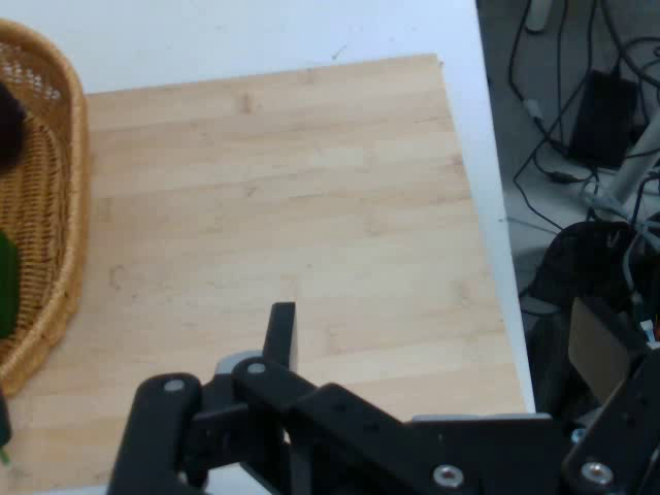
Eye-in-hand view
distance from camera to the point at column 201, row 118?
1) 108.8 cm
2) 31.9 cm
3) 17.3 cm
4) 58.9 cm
4
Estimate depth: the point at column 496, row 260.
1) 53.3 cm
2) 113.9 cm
1
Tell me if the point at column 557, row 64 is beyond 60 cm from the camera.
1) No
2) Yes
2
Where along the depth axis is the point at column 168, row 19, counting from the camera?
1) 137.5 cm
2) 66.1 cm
2
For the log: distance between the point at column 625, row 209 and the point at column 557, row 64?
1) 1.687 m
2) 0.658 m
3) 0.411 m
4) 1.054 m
3
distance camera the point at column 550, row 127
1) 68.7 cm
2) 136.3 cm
2
